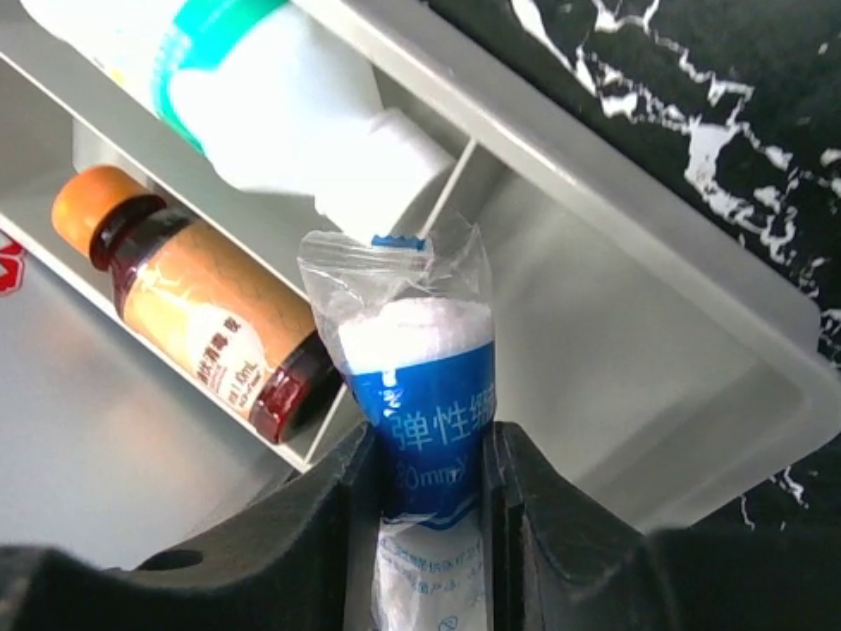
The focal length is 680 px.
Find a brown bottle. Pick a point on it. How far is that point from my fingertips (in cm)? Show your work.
Where the fingertips would meet: at (433, 435), depth: about 14.9 cm
Brown bottle: at (191, 293), depth: about 18.9 cm
Forward = object depth - fingertip depth = 18.9 - 14.9 = 4.0 cm
Right of the fingertips: about -7.0 cm
Down from the fingertips: about -3.5 cm
Total distance = sqrt(forward^2 + right^2 + down^2) = sqrt(4.0^2 + (-7.0)^2 + (-3.5)^2) = 8.8 cm
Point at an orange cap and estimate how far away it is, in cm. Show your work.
Pixel: (97, 189)
Opposite edges: (61, 237), (124, 173)
Size in the image = sqrt((124 - 61)^2 + (237 - 173)^2) = 90 px
Actual size: about 2.7 cm
Depth = focal length * actual size / size in the image = 680 * 2.7 / 90 = 20.4 cm
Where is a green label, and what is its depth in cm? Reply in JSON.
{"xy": [234, 0], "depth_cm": 13.3}
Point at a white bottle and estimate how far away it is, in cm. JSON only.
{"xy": [212, 50], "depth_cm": 13.3}
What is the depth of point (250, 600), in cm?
5.5
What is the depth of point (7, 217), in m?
0.224
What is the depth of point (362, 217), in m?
0.146
